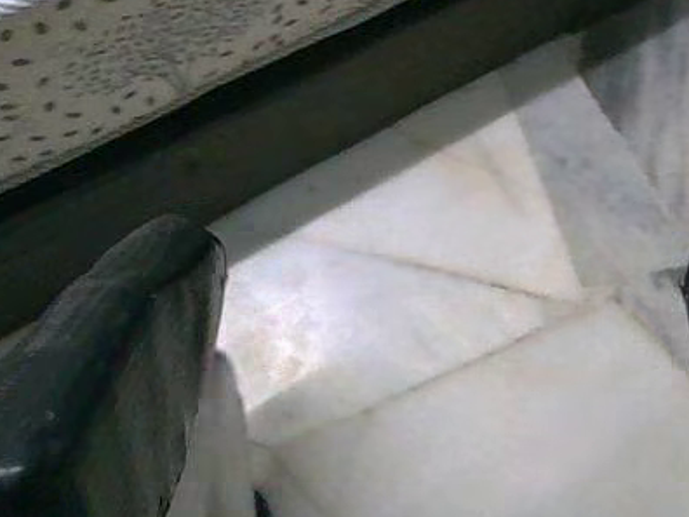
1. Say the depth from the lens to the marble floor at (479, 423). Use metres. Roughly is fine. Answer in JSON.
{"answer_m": 0.61}
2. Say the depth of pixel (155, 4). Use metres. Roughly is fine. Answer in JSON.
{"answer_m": 0.32}
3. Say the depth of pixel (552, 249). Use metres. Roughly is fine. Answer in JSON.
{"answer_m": 0.65}
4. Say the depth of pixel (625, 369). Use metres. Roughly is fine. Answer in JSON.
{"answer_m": 0.62}
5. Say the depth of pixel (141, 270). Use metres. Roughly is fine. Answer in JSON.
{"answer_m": 0.08}
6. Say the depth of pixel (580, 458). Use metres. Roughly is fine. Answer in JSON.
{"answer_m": 0.60}
